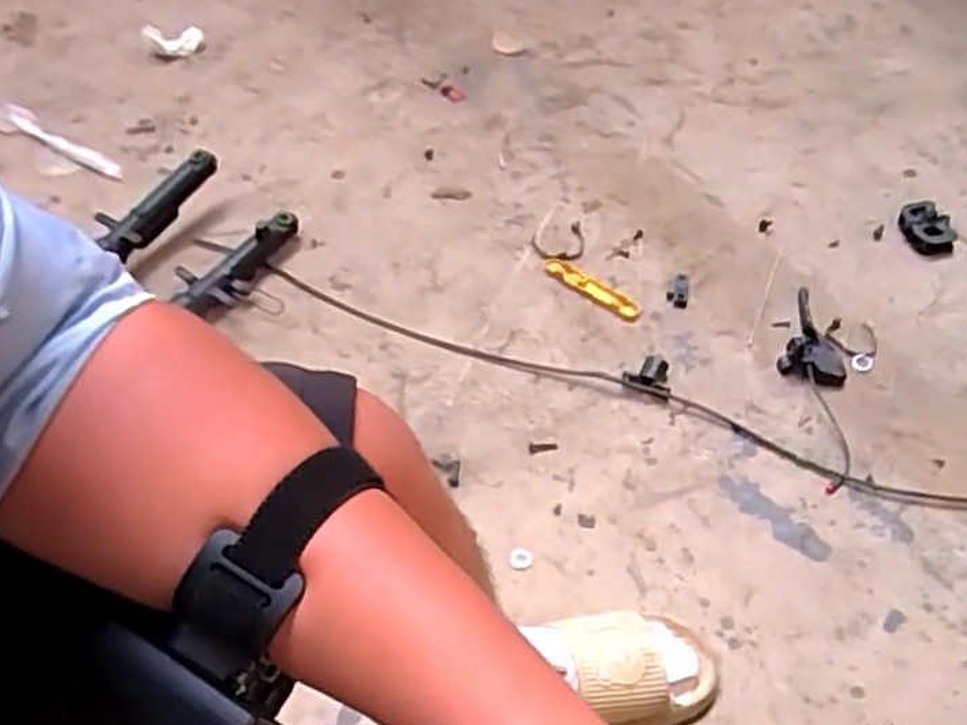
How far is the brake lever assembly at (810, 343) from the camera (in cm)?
106.3
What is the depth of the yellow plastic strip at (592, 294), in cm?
111.2
